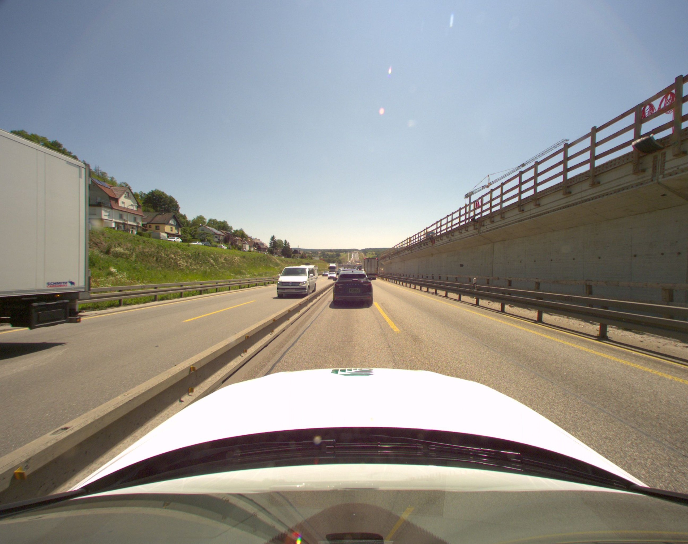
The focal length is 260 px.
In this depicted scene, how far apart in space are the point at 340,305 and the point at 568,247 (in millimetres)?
10298

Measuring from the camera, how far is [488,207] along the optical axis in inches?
619

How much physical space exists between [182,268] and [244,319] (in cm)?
2902

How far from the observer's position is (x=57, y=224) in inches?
208

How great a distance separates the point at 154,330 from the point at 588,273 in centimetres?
1520

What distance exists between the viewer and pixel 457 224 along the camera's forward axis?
20581 millimetres

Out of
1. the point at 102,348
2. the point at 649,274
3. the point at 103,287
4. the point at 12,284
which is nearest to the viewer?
the point at 12,284

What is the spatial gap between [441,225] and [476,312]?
16.1 meters

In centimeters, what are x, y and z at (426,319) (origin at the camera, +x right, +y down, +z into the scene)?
(247, 153, 816)

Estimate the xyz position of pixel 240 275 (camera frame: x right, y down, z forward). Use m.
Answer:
(-17.78, 0.73, 42.08)

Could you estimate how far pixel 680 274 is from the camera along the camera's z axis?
24.1 feet

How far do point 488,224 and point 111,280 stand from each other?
17689 millimetres

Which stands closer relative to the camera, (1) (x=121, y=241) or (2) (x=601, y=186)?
(1) (x=121, y=241)

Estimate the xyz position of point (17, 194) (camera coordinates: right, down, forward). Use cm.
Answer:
(-597, -136, 464)

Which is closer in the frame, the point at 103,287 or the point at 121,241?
the point at 103,287

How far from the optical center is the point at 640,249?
27.6 ft

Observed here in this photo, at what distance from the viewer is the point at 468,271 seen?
68.7 feet

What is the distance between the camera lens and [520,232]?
13.9 meters

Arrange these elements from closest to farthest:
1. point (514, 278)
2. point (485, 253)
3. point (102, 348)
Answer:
point (102, 348) → point (514, 278) → point (485, 253)

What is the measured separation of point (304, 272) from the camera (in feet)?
58.9

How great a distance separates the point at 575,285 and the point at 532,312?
3308mm

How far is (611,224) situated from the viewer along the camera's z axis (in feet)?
30.7

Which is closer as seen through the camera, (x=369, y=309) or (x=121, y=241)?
(x=121, y=241)
